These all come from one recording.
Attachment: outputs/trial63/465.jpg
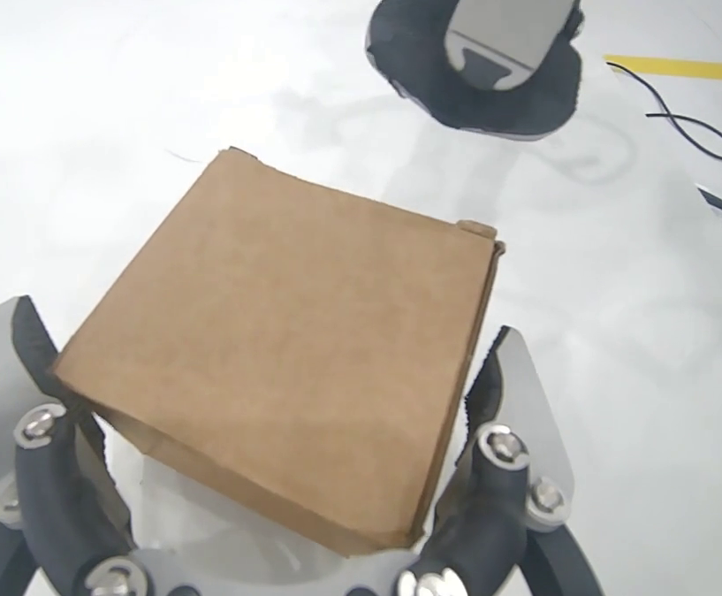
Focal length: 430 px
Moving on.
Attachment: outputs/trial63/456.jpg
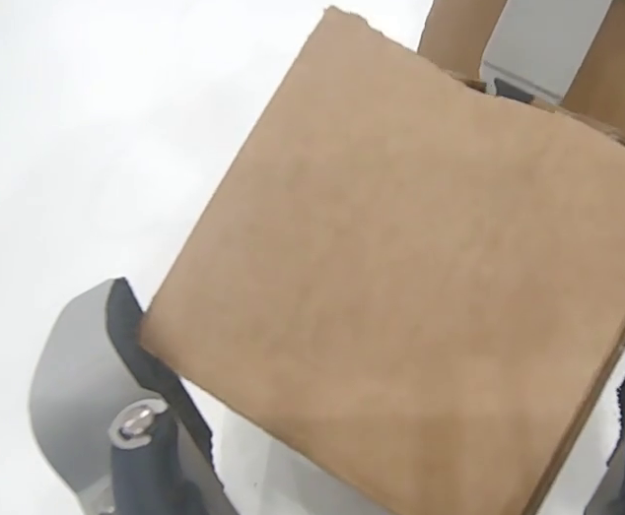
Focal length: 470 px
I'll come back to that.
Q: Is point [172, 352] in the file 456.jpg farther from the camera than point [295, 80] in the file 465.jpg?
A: no
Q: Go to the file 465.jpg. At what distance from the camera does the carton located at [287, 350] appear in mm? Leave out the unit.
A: 90
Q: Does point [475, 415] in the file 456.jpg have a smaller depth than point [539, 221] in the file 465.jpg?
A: yes
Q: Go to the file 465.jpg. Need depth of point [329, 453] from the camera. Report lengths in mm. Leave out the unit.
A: 80
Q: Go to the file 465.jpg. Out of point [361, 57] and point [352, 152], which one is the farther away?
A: point [361, 57]
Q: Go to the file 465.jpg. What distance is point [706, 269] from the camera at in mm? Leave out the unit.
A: 244
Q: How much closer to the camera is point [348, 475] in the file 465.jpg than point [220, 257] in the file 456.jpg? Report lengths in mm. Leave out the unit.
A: 26
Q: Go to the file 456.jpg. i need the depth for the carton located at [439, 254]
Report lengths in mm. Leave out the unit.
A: 92
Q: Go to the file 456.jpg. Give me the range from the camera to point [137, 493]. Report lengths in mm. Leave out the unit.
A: 72
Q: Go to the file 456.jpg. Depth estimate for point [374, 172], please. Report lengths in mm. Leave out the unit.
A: 96
